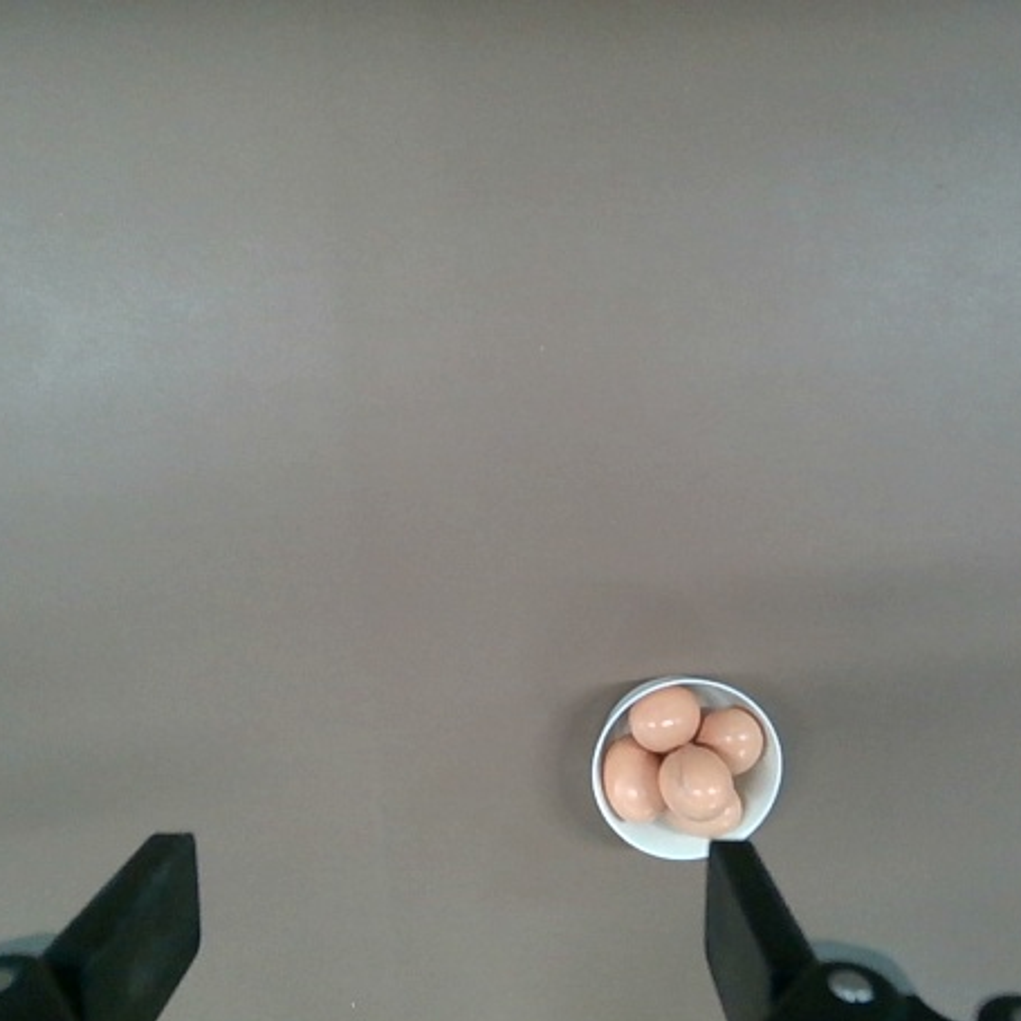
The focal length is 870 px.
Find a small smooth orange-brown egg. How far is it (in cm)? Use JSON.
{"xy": [629, 768], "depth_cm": 53.5}
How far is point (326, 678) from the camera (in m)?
0.57
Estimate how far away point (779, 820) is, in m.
0.59
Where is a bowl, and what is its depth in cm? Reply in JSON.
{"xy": [658, 840], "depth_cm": 54.2}
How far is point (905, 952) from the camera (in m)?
0.60
